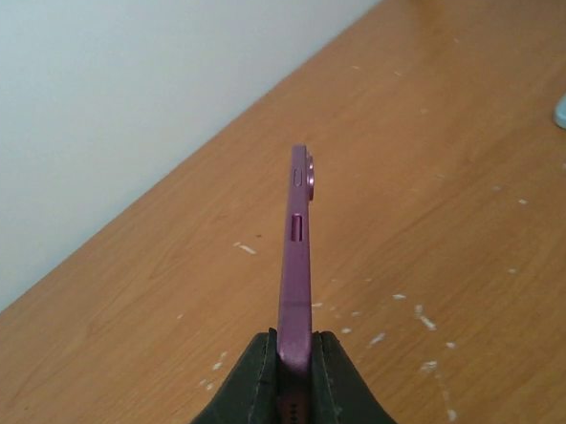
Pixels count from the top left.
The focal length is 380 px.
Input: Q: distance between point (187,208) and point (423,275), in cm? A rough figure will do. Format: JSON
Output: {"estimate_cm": 32}
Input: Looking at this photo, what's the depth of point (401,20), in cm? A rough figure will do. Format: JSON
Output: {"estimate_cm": 55}
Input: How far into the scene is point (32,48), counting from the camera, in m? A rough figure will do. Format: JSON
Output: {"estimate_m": 0.45}
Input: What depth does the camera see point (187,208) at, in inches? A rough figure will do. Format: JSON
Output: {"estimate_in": 19}
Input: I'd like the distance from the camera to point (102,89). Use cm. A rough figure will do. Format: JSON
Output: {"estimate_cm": 51}
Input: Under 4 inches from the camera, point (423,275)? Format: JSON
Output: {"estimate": false}
